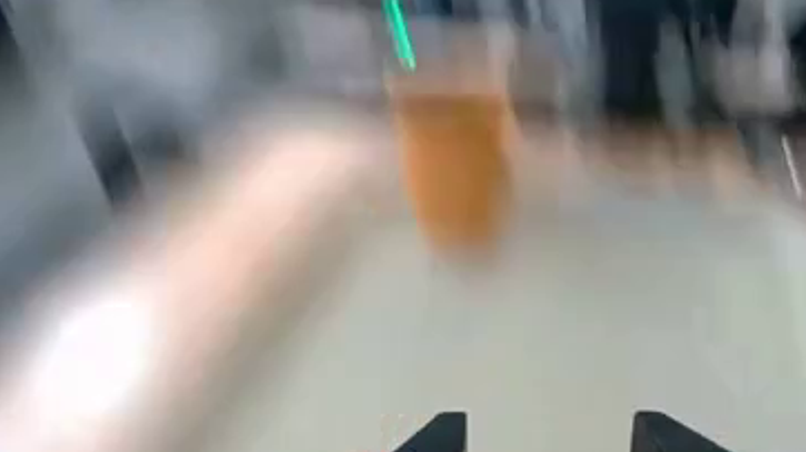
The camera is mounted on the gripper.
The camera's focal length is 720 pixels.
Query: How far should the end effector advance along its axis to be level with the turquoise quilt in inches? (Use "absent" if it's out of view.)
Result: absent
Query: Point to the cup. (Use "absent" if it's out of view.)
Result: (448,128)
